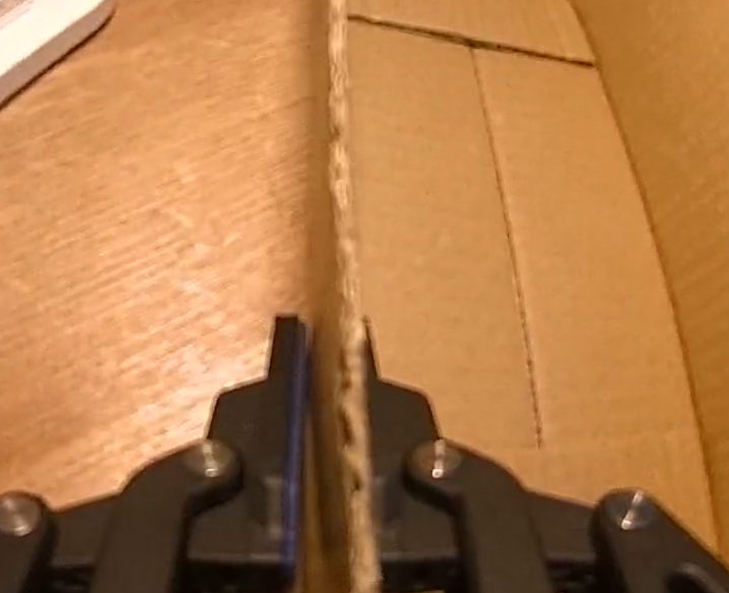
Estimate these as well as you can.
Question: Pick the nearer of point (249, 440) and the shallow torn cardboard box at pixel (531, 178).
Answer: point (249, 440)

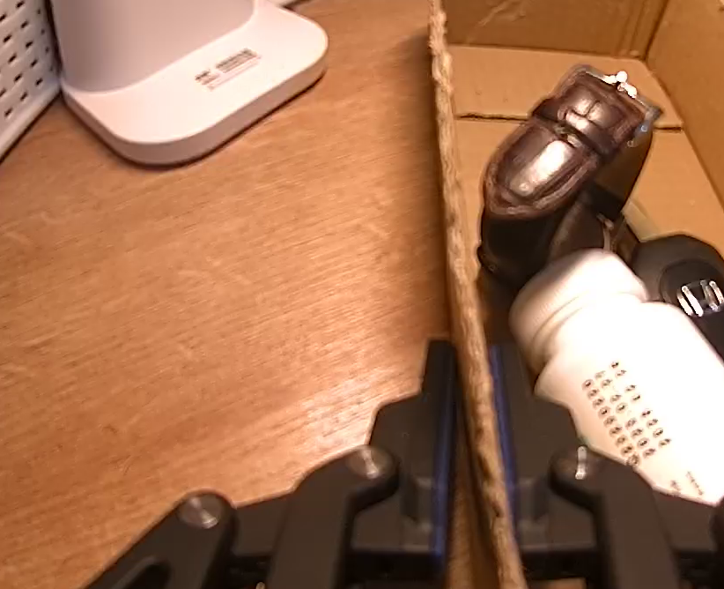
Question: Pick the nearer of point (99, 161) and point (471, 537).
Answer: point (471, 537)

